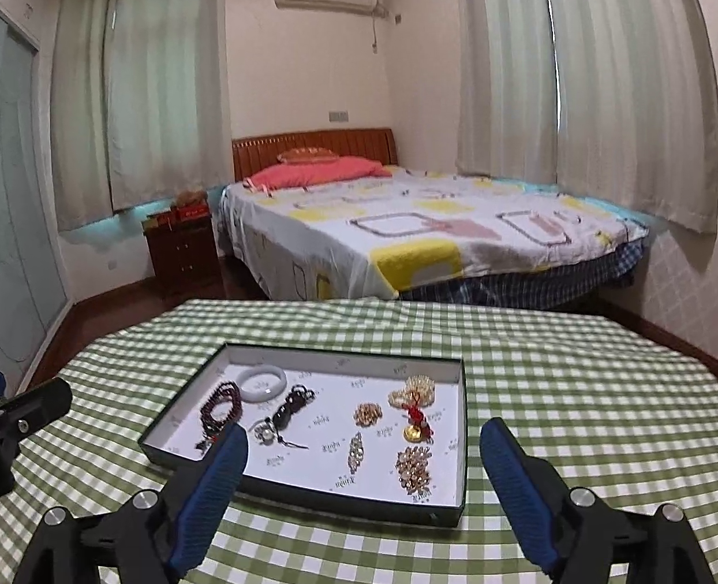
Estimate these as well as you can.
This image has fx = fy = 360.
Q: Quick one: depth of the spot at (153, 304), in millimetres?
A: 2025 mm
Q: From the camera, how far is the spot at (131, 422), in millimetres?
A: 367 mm
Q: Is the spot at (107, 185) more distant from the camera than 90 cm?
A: yes
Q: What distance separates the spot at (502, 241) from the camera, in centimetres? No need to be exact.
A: 86 cm
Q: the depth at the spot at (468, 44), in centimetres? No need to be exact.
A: 176 cm
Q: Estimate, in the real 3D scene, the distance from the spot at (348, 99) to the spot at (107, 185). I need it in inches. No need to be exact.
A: 78 in
